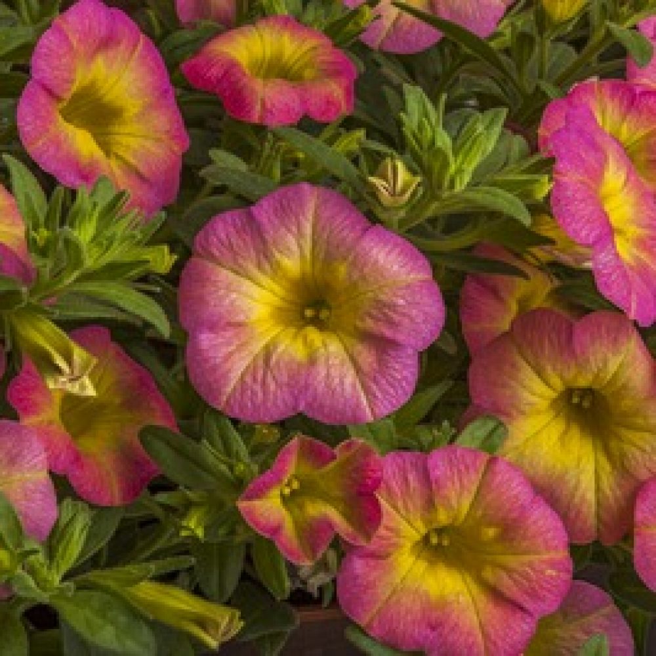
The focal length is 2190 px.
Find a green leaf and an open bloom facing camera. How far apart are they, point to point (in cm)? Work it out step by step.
Green leaf: pixel (126, 301), depth ≈ 26.1 cm
Open bloom facing camera: pixel (306, 311), depth ≈ 28.2 cm
Gap in the image plane ≈ 2.1 cm
Depth gap = 28.2 − 26.1 = 2.1 cm
Distance = √(gap in the image plane² + depth gap²) = √(2.1² + 2.1²) = 3.0 cm
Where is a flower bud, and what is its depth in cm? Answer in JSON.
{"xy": [184, 611], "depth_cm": 26.5}
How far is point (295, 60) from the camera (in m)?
0.30
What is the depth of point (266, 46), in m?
0.30
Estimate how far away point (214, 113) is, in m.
0.32
